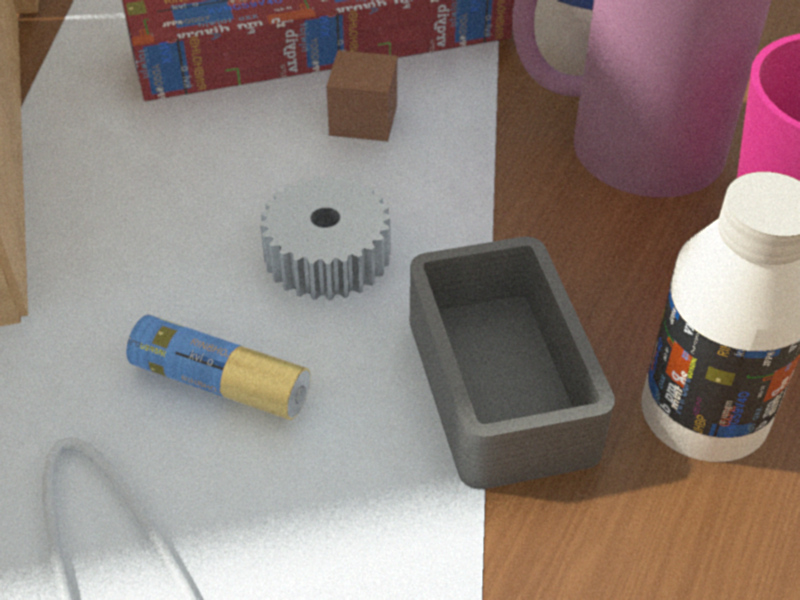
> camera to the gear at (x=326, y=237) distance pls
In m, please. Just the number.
0.472
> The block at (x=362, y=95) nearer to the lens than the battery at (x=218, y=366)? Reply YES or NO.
NO
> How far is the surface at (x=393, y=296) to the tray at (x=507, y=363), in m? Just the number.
0.060
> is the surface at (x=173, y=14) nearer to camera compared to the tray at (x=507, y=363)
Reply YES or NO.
NO
